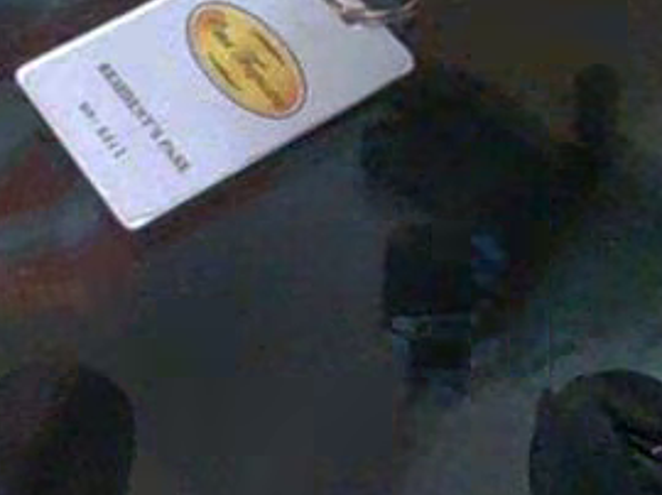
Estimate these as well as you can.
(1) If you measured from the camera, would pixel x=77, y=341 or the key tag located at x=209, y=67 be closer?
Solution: pixel x=77, y=341
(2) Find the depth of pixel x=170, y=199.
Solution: 0.238 m
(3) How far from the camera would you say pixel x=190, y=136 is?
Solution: 0.246 m
